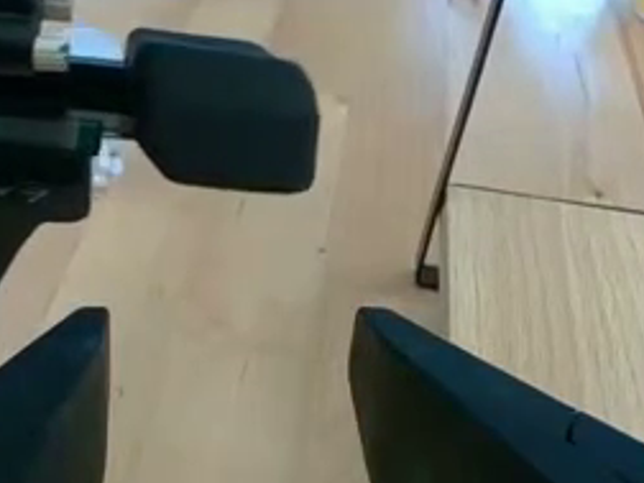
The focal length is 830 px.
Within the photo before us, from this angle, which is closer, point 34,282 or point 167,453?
point 167,453

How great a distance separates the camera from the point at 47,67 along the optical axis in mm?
158

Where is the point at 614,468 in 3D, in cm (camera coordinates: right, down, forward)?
(2.2, 1.8, 7.1)

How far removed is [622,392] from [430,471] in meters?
0.179

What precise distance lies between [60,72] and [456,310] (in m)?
0.147

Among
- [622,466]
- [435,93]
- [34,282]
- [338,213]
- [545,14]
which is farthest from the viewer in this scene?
[545,14]

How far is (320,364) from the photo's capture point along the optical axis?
297 millimetres

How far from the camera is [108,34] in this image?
1.440 ft

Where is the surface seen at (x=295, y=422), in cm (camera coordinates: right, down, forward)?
(-1.0, 5.9, 27.8)

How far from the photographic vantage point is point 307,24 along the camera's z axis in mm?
475

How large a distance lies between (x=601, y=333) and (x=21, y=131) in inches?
7.17

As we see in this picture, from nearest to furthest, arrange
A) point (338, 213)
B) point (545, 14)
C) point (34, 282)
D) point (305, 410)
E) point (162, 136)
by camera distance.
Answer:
point (162, 136) → point (305, 410) → point (34, 282) → point (338, 213) → point (545, 14)

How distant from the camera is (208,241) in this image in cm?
33.4

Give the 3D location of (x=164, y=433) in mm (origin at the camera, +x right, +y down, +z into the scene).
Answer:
(-51, 62, 265)

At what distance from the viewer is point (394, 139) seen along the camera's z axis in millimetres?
403

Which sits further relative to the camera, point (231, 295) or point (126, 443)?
point (231, 295)

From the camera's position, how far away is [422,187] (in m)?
0.380

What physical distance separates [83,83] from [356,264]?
0.611ft

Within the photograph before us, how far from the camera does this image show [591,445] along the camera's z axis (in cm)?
7.5

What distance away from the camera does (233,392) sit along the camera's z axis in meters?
0.282

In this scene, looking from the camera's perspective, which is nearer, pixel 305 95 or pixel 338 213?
pixel 305 95

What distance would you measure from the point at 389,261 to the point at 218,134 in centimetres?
18.3

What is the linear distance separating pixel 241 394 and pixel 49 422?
8.36 inches
